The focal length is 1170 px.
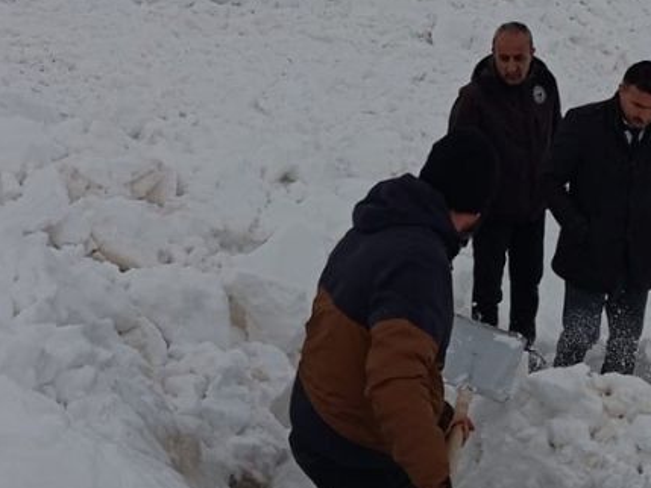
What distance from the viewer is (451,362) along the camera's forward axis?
431 centimetres

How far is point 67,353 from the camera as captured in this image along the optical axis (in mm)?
4132

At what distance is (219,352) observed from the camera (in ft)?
15.7

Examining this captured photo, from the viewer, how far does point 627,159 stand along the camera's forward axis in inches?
207

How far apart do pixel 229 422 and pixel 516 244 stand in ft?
6.21

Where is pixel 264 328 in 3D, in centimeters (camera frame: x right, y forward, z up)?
(-25, 515, -36)

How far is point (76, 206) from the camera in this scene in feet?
18.1

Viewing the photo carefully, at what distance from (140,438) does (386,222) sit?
4.24 ft

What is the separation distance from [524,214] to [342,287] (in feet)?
7.95

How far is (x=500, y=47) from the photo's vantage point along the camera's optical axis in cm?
535

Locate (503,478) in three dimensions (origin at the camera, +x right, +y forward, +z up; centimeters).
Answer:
(69, 455, -91)

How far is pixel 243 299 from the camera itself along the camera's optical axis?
5241mm

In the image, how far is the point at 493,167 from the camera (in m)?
3.33

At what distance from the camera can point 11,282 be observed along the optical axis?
4.47m

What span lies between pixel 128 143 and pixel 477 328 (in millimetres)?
3079

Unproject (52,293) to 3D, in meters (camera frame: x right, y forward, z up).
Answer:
(-0.97, 4.45, -0.17)

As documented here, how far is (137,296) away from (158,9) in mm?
4579

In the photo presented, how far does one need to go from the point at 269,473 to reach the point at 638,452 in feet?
4.61
